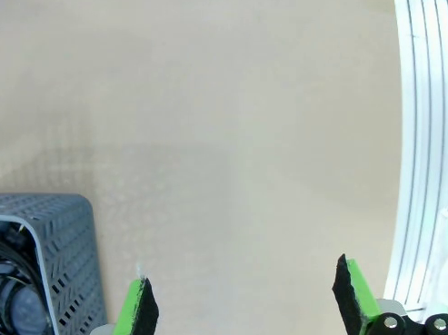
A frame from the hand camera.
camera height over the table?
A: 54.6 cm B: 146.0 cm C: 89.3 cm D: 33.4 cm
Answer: D
